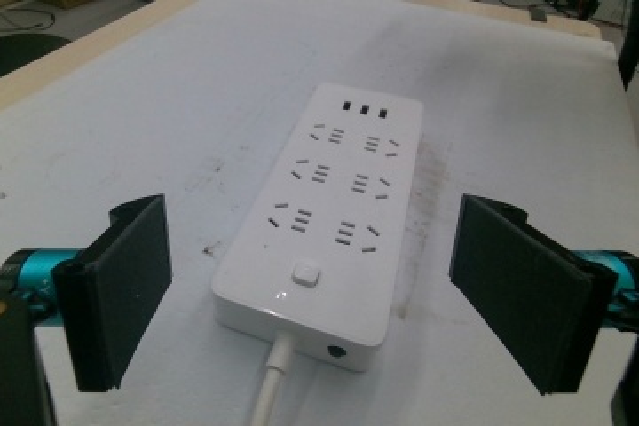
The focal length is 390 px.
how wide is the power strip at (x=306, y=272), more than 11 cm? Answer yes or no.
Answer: No.
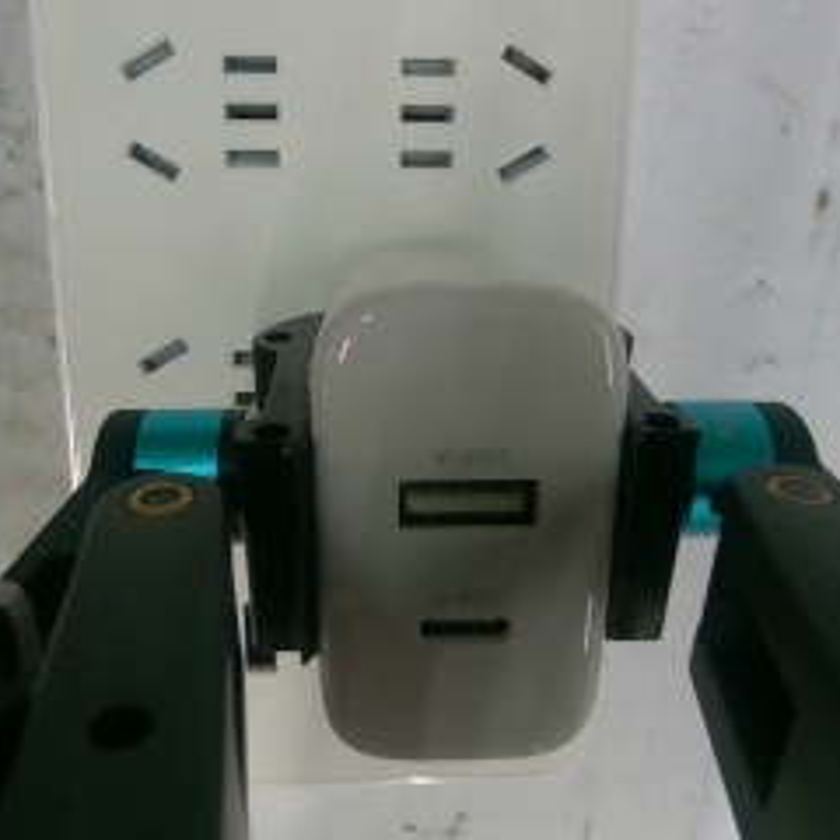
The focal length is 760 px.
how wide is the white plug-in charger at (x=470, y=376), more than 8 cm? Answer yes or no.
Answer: No.
